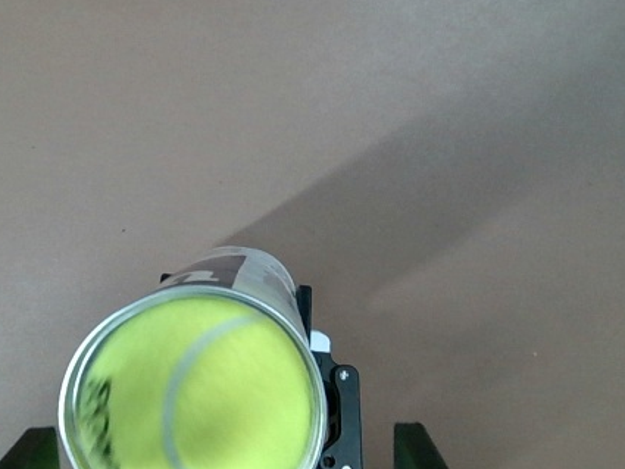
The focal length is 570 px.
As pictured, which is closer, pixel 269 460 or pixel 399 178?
pixel 269 460

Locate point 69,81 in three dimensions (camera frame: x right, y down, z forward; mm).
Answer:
(-153, -97, 346)

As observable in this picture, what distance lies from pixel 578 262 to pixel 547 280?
22 mm

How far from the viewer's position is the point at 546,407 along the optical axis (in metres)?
0.383

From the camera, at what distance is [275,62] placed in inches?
13.75

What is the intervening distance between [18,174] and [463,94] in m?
0.286

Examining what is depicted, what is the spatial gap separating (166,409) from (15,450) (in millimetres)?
44

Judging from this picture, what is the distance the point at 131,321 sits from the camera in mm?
157

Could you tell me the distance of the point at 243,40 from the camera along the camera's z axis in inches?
13.66

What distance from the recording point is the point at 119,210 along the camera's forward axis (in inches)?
14.07

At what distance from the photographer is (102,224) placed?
0.358 m

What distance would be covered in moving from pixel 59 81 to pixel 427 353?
293 mm

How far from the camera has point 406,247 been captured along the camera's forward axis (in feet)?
1.202

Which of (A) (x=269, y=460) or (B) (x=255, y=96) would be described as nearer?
(A) (x=269, y=460)

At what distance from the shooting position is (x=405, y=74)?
353 mm

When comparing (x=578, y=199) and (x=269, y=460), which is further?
(x=578, y=199)

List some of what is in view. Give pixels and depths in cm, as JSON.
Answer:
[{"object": "yellow tennis ball", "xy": [196, 418], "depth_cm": 16.4}]

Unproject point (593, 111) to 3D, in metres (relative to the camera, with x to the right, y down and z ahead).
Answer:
(0.171, -0.076, 0.359)
